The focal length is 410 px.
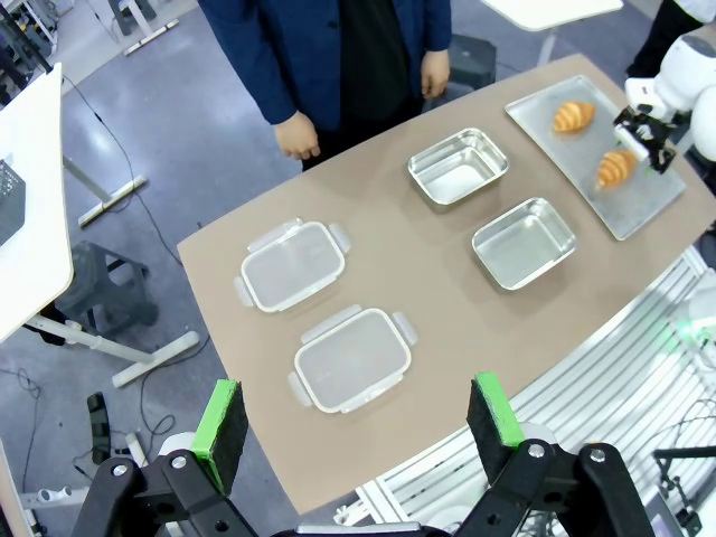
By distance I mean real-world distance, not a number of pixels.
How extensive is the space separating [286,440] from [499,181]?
652 millimetres

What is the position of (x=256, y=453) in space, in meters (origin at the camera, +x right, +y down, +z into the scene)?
(-0.395, 0.701, 1.453)

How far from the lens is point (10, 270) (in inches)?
33.97

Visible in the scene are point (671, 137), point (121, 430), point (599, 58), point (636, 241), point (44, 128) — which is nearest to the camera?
point (636, 241)

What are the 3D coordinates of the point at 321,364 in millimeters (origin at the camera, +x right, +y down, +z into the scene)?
(-63, 158, 702)

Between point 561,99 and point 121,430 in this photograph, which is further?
point 121,430

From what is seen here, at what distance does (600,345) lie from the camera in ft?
2.593

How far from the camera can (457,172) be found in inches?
32.18

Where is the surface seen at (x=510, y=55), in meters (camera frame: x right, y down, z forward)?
(0.924, -1.323, 2.085)

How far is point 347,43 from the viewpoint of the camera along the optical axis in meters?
0.687

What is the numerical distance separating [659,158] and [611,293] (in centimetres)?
29.3

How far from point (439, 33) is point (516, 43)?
175.0 cm

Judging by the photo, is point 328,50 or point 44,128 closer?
point 328,50

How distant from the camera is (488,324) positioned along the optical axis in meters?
0.698

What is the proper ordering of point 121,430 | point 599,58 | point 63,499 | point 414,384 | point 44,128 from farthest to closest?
point 599,58, point 121,430, point 44,128, point 63,499, point 414,384

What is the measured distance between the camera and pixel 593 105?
0.817m

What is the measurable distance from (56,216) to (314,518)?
132.5cm

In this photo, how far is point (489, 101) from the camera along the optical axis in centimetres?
87.7

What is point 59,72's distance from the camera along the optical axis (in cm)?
117.6

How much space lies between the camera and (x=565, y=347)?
2.191 ft

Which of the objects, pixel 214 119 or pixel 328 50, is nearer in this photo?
pixel 328 50

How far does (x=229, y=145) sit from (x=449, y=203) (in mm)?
1622

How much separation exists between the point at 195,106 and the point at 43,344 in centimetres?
163.1
